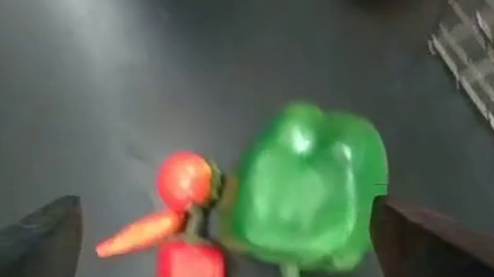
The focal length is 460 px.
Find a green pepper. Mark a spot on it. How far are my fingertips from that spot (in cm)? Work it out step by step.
Where the fingertips would meet: pixel (239, 220), depth: about 10.9 cm
Green pepper: pixel (306, 185), depth: about 19.0 cm
Ahead = object depth - fingertip depth = 19.0 - 10.9 = 8.1 cm
Right of the fingertips: about 3.6 cm
Down from the fingertips: about -0.1 cm
Distance = sqrt(ahead^2 + right^2 + down^2) = sqrt(8.1^2 + 3.6^2 + (-0.1)^2) = 8.9 cm
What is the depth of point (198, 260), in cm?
23.2
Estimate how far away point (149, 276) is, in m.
0.264
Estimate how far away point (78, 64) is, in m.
0.300
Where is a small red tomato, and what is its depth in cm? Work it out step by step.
Pixel: (187, 171)
Opposite edges: (185, 152), (185, 210)
Size in the image = 210 - 152 = 58 px
True size: about 3.2 cm
Depth = focal length * true size / size in the image = 460 * 3.2 / 58 = 25.4 cm
